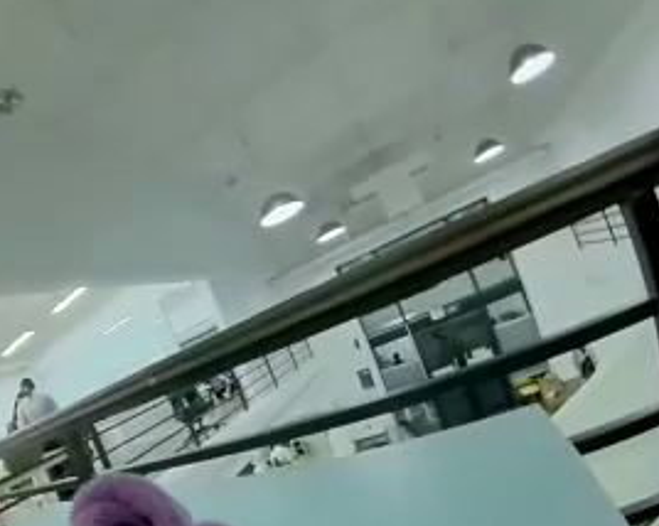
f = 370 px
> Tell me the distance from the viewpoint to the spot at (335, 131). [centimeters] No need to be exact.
~539 cm
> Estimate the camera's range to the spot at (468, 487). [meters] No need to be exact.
~0.37 m
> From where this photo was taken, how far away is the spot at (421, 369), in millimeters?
~7393 mm
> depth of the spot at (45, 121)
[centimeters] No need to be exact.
~271 cm
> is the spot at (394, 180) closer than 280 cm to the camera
No
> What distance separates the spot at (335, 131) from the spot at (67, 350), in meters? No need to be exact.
~5.41 m
